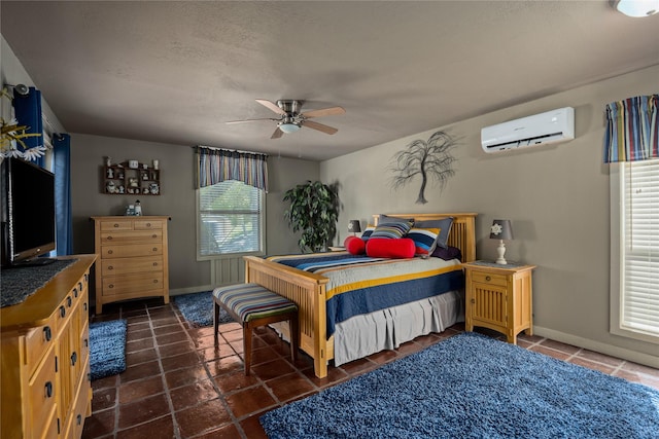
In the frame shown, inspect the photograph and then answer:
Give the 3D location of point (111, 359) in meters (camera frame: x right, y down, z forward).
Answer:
(-1.83, 1.17, 2.64)

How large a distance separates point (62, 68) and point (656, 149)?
179 inches

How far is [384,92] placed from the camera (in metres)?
2.89

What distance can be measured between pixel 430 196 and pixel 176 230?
3.85 m

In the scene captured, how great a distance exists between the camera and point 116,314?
3932mm

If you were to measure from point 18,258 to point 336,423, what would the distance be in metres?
1.82

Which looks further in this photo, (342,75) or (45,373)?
(342,75)

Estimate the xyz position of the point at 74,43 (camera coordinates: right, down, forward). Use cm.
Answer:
(-165, -114, 205)

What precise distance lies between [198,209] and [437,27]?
4340 mm

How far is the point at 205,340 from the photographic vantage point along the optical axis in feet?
10.1

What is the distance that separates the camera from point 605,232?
8.89 feet

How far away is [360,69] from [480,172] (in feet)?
6.66

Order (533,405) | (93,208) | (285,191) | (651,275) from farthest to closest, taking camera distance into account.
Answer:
1. (285,191)
2. (93,208)
3. (651,275)
4. (533,405)

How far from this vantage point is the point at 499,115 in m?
3.44

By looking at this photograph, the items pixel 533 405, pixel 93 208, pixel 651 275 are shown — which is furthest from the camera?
pixel 93 208

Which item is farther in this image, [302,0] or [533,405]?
[533,405]

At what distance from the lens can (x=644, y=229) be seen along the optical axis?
8.38ft

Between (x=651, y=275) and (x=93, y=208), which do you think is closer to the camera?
(x=651, y=275)

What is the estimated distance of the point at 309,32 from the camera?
6.40 feet

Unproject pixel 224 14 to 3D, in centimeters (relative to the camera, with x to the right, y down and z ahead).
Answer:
(-59, -115, 177)

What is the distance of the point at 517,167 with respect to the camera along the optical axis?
10.9ft

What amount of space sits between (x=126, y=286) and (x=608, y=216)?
5316 mm

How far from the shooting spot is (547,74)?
258cm
